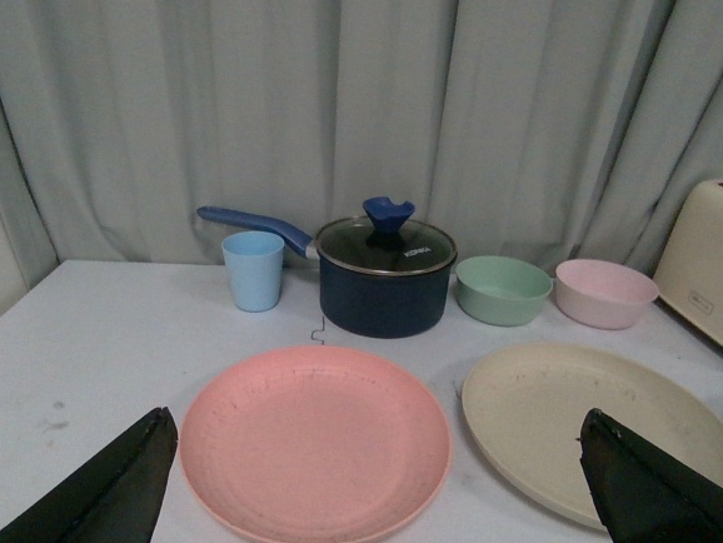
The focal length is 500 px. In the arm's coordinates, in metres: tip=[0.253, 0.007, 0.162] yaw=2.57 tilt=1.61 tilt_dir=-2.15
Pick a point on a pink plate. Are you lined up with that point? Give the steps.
Pink plate: pixel (315, 444)
Going straight down, the gripper lands: below the picture
Gap right in the picture ≈ -0.004 m
Gap up in the picture ≈ 0.252 m
Picture right, in the arm's axes = (cos(yaw), sin(yaw)) = (cos(2.57), sin(2.57)) = (-0.841, 0.541)
Picture up, in the arm's axes = (-sin(yaw), cos(yaw)) = (-0.541, -0.841)
Move = gap right × picture right + gap up × picture up = -0.004 × (-0.841, 0.541) + 0.252 × (-0.541, -0.841) = (-0.133, -0.214) m
New position = tip + move = (0.253, 0.007) + (-0.133, -0.214) = (0.120, -0.207) m
Distance to move = √((-0.133)² + (-0.214)²) = 0.252 m
Lined up (within 0.02 m)? 0.252 ≥ 0.02, so no
